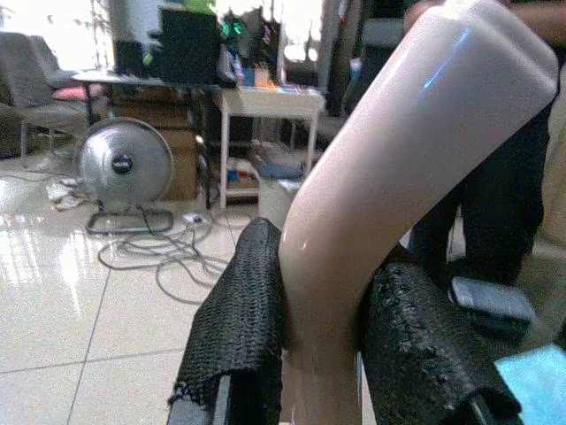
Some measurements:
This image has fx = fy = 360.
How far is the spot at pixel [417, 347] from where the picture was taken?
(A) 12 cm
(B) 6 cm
B
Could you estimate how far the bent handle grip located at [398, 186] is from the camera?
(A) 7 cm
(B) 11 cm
A
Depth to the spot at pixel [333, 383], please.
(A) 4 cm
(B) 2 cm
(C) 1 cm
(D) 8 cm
D
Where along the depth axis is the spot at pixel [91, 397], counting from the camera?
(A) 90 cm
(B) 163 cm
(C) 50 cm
A
